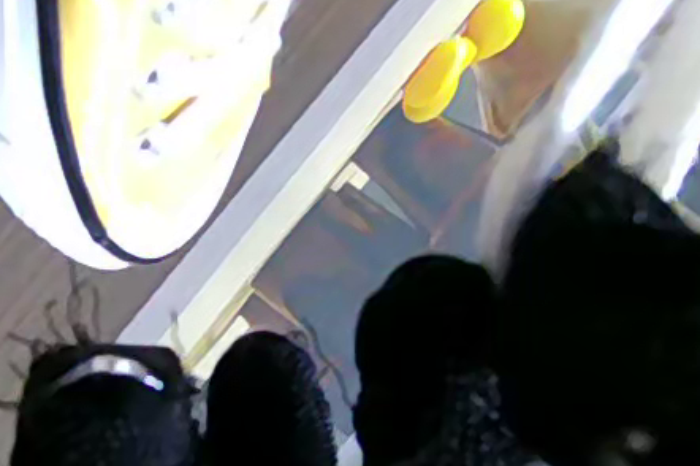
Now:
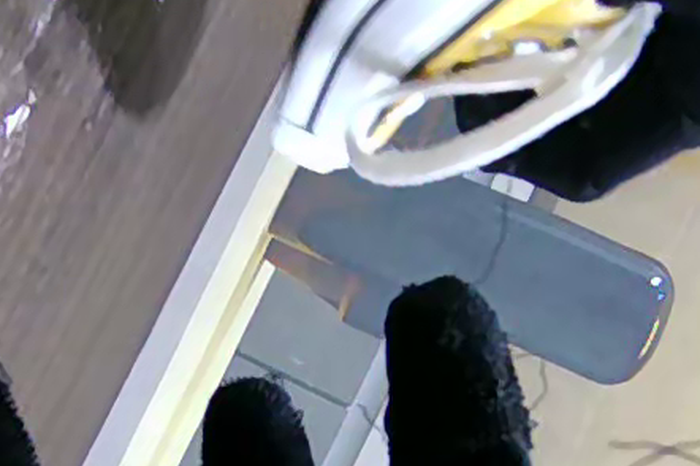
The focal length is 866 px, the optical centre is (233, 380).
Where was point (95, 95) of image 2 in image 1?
hidden
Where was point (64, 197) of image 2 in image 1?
out of view
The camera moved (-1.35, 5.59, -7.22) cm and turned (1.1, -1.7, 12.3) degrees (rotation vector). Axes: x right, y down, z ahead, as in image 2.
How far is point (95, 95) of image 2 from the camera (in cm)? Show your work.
Same point in image 1: hidden, so can't triangulate
Estimated depth ≈ 32.0 cm
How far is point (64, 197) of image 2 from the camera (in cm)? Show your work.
Same point in image 1: out of view, so can't triangulate
Estimated depth ≈ 34.3 cm
